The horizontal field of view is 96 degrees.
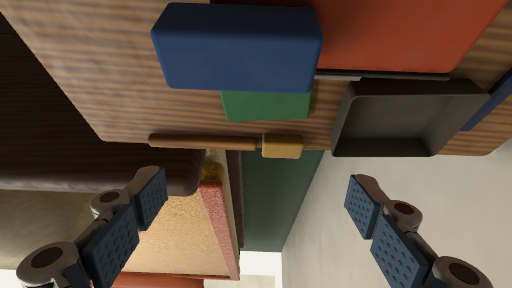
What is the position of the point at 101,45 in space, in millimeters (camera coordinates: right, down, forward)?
(-218, -139, 327)

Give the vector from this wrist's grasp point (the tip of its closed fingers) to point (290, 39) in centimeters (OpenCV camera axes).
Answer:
(2.5, -10.1, 3.1)

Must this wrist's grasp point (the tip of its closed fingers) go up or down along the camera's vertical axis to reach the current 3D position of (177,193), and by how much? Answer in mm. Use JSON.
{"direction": "down", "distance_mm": 88}

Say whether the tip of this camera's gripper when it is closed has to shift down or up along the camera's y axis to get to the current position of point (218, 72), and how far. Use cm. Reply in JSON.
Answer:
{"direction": "up", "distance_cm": 8.4}

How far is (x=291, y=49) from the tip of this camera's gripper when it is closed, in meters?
0.106

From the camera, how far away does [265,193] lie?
2388 millimetres

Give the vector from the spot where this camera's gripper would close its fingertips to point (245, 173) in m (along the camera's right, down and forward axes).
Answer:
(-0.095, 0.241, 1.952)

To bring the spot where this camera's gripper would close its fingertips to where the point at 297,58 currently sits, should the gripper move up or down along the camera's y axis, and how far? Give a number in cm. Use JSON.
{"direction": "up", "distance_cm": 9.1}

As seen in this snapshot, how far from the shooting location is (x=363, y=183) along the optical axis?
0.402 ft

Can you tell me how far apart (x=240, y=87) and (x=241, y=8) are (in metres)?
0.064

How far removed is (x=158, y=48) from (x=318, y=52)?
122 mm

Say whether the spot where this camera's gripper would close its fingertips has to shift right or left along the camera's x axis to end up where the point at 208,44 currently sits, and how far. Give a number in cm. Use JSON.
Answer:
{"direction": "left", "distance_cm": 3.6}

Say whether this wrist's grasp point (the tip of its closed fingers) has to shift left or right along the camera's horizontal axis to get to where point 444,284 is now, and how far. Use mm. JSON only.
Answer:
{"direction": "right", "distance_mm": 58}

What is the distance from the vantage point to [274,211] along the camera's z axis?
274.9cm

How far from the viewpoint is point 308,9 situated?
19.4 centimetres

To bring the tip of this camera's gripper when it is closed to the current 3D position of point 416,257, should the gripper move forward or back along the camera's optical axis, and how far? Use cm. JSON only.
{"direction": "back", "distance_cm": 5.7}

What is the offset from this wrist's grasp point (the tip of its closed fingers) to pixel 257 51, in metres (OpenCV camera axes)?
(0.001, -0.095, 0.038)

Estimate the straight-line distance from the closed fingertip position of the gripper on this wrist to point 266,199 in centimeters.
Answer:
243.2

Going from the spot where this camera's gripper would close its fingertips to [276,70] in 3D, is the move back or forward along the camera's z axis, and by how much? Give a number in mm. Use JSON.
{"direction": "forward", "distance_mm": 51}

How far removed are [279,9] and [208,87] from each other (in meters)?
0.088
